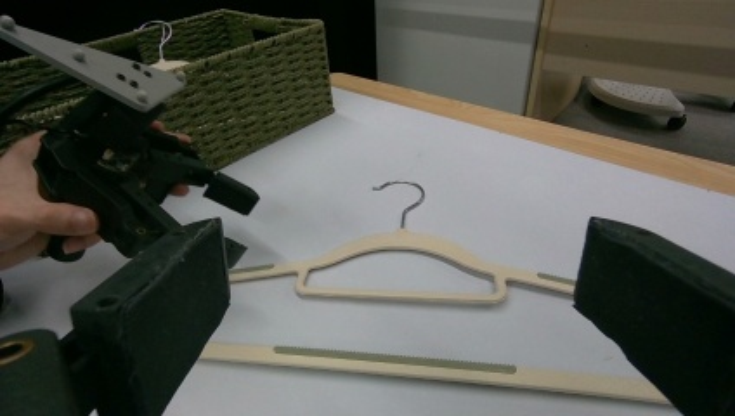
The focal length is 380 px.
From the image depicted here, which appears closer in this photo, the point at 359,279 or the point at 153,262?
the point at 153,262

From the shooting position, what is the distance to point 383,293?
27.1 cm

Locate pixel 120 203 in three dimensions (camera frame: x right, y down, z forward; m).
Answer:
(-0.153, -0.002, 0.233)

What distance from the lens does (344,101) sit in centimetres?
56.7

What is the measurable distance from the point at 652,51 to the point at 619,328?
4.637 ft

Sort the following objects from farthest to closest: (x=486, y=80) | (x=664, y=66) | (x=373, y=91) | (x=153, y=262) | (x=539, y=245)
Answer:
(x=486, y=80) > (x=664, y=66) > (x=373, y=91) > (x=539, y=245) > (x=153, y=262)

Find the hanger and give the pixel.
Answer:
(408, 248)

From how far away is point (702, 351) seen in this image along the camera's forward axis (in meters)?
0.064

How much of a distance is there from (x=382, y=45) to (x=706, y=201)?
1.553 meters

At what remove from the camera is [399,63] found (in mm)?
1678

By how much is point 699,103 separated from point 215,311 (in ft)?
7.427

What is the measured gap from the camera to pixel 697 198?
0.322 meters

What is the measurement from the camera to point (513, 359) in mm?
224

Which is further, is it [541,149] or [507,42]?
[507,42]

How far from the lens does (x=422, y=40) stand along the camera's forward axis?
1558 mm

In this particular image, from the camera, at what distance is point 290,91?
0.471 m

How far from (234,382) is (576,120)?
184.9 cm

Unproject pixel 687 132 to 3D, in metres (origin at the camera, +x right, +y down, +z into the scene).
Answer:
(1.297, -0.303, 1.513)
